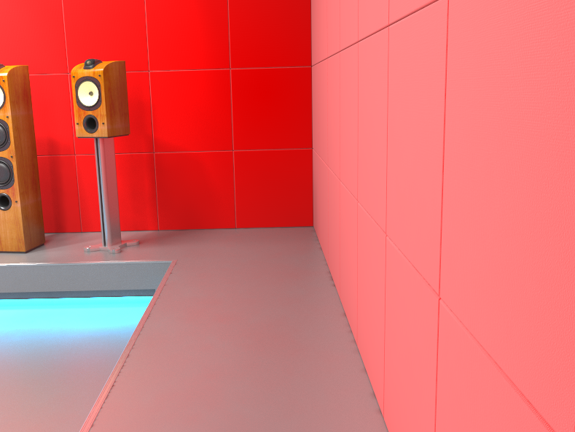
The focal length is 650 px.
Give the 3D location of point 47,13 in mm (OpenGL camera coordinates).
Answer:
(-1450, 1223, -3865)

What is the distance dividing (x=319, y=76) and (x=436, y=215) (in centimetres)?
242

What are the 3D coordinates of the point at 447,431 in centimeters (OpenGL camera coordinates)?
(27, -36, -110)

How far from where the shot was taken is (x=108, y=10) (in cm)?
387

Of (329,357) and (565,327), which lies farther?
(329,357)

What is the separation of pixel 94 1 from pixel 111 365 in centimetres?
230

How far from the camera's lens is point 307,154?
161 inches

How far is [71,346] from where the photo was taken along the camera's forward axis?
288cm

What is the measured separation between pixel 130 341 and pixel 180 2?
236 cm

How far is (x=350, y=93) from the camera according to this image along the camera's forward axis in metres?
2.23

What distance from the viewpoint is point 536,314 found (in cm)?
72

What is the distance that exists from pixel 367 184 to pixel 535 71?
1.18m

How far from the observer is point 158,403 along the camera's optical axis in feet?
5.94

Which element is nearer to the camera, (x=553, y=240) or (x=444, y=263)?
(x=553, y=240)

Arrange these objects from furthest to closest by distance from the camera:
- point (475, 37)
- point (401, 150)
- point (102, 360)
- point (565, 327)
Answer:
point (102, 360) > point (401, 150) > point (475, 37) > point (565, 327)

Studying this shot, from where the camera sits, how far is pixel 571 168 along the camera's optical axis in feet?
2.09

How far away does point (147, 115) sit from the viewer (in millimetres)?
4000

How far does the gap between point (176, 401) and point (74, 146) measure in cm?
261

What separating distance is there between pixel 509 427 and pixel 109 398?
4.35 ft

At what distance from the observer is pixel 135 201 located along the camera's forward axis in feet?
13.4

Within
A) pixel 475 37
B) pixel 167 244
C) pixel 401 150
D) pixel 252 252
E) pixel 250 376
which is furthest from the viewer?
pixel 167 244

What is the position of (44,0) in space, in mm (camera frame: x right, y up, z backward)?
(-1465, 1296, -3847)

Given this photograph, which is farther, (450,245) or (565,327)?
(450,245)
